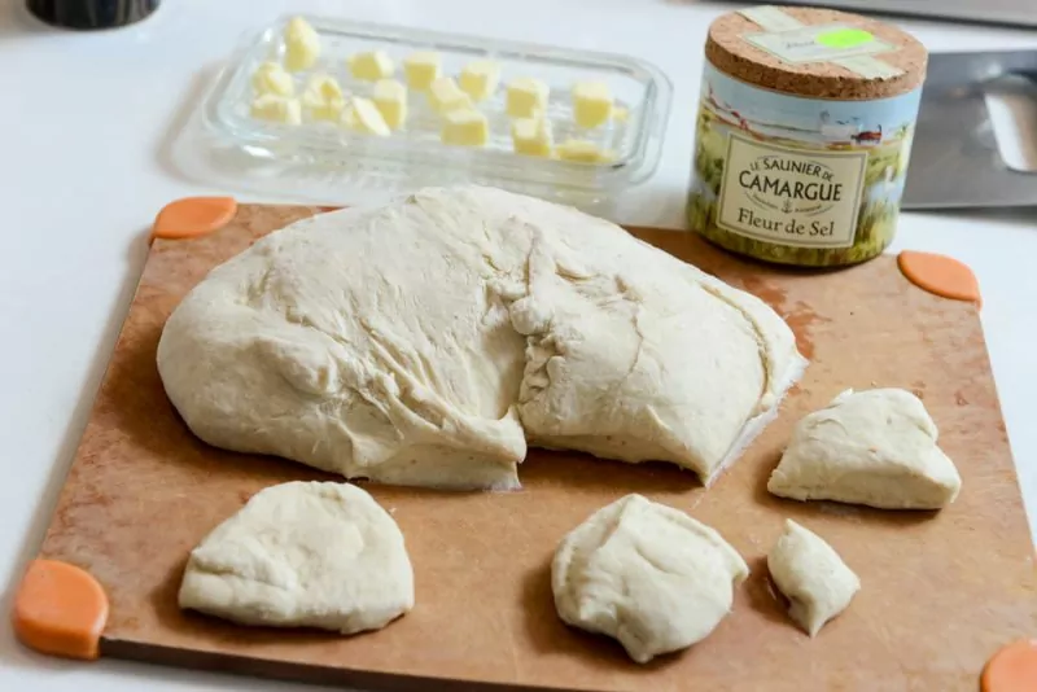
Question: How far is the raw bread dough at [469, 342] from me, looking through this camera? In centimeters, please.
Answer: Estimated at 58.7 centimeters.

Question: Check whether the distance from the camera to the orange corner grip on board at [60, 611] exceeds 70 centimeters. (yes/no)
Answer: no

Question: is the glass butter dish at [420, 136] closer than 200 centimeters to the camera
(yes/no)
Answer: yes

Question: Report the depth value at point [316, 171]. In centimeters, please.
Answer: About 73.2 centimeters from the camera.

Question: Depth to point [878, 64], please. In centimeters, please.
Answer: That's 64.4 centimeters.

Question: How far off is point [223, 319] from whoever took this picture? In centimeters, please.
Answer: 58.4 centimeters from the camera.

Question: I'm wondering how far the orange corner grip on board at [60, 611] is from the raw bread dough at [469, 342]. In centimeters, please.
Answer: I get 15.3 centimeters.

